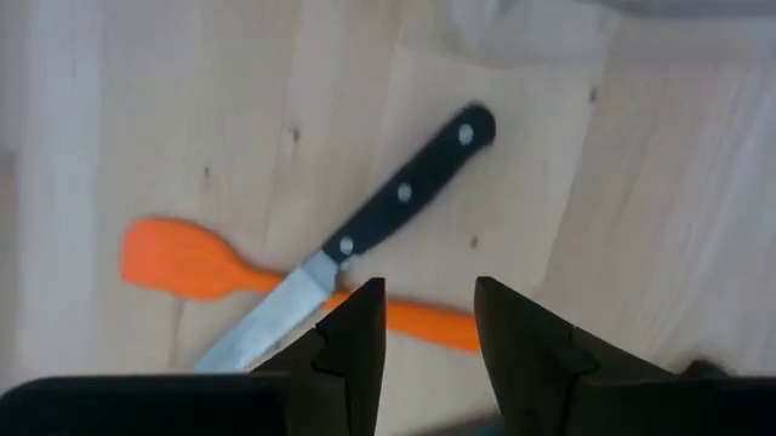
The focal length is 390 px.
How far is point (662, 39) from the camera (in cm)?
16.6
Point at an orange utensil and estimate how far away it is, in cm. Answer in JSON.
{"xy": [178, 260], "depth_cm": 20.1}
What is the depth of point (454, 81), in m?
0.176
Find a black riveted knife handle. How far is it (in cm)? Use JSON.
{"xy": [464, 137], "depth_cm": 16.5}
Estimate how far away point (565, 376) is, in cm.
6.1
